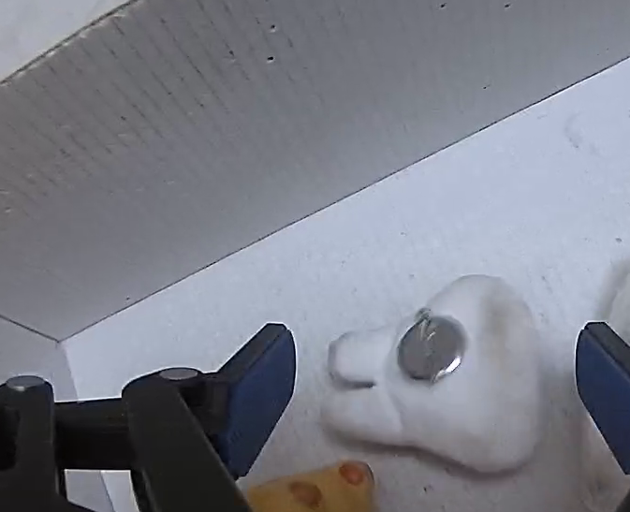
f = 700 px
Quick one: depth of the spot at x=240, y=113? Round it.
About 7 in
Can you tell me whether the spot at x=469, y=481 or the spot at x=373, y=264 is closer to the camera?
The spot at x=469, y=481
How far off is the spot at x=469, y=481 from the spot at x=124, y=482? Round it.
About 4 in
